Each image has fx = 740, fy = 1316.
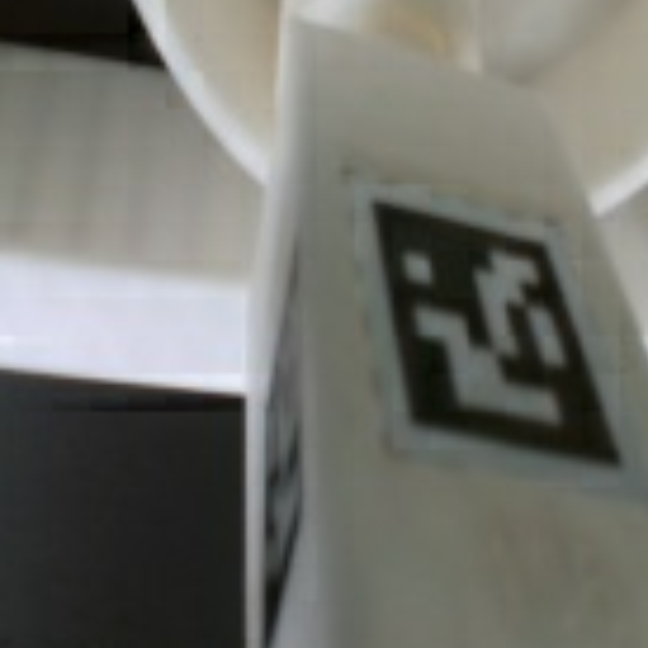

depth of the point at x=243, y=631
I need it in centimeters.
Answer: 28.1
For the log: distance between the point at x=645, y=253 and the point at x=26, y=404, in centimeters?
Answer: 16.3
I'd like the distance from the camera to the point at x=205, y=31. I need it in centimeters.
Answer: 11.6
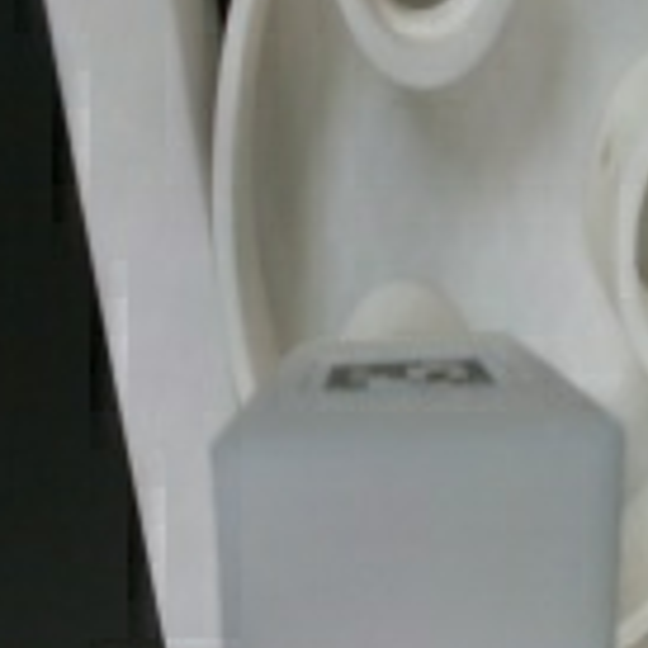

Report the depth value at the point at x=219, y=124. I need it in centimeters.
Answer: 12.5
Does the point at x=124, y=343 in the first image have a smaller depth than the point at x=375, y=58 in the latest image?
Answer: Nope.
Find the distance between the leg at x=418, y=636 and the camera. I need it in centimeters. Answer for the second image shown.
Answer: 7.2
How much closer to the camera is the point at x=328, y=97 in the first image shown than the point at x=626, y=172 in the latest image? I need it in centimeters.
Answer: 4.9
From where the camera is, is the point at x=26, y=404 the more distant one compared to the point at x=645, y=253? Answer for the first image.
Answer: Yep.
